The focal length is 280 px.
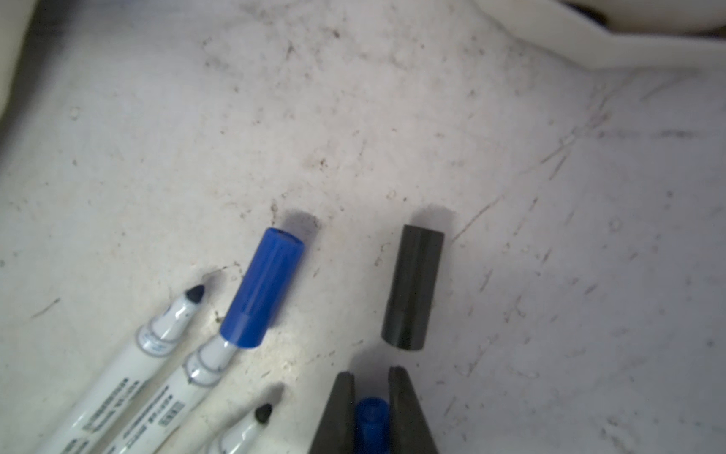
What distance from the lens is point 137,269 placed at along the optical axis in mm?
101

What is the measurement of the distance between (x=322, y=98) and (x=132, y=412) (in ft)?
0.390

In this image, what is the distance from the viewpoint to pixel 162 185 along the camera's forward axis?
9.9cm

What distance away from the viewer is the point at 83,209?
0.101m

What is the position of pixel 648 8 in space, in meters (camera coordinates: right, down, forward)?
(0.070, -0.050, 0.067)

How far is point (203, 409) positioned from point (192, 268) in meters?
0.048

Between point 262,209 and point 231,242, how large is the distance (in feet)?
0.050

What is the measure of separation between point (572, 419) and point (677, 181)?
7.9cm

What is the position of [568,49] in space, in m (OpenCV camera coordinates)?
(0.060, -0.049, 0.081)

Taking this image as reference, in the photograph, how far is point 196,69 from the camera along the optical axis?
3.76 inches

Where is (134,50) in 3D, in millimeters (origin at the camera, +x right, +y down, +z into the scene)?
(-77, -56, 96)

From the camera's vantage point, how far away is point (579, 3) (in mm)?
72

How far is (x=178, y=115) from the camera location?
9.7 cm

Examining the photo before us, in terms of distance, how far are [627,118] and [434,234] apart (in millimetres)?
71

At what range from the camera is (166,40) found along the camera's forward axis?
0.096 meters

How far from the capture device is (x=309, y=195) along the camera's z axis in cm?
9.5

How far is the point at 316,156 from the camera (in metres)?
0.094

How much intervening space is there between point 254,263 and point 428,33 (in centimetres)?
8.8
